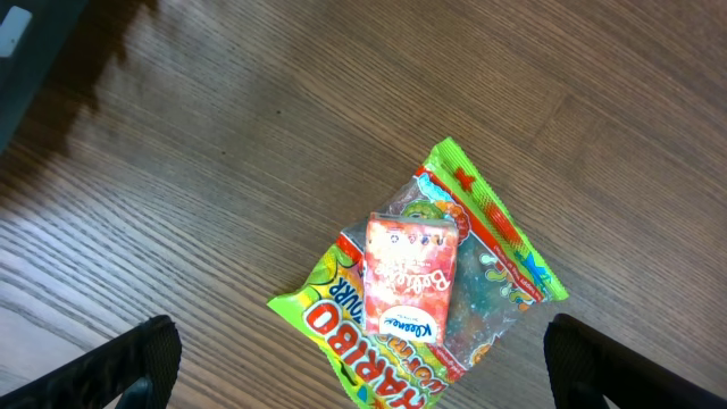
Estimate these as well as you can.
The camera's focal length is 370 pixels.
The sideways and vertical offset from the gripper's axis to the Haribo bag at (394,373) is 2.1 cm right and 13.9 cm down.
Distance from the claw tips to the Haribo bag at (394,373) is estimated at 17.4 cm.
